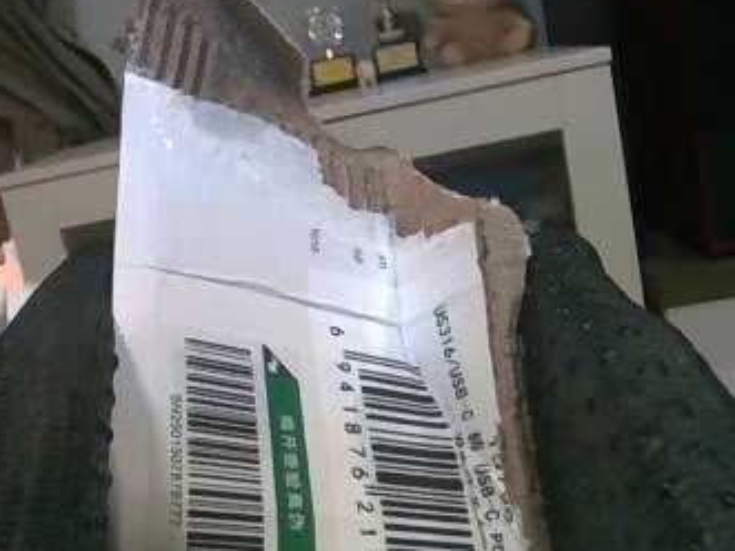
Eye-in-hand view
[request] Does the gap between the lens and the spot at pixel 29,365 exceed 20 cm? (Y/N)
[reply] N
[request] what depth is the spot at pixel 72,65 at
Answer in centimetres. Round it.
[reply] 124 cm
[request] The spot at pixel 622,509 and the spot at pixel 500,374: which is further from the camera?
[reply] the spot at pixel 500,374
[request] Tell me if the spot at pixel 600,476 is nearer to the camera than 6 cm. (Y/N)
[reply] N
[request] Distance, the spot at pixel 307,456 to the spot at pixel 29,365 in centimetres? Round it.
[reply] 3 cm
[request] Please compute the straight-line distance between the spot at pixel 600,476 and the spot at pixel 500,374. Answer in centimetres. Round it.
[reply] 2 cm
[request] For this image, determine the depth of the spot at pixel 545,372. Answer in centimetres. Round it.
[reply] 9 cm
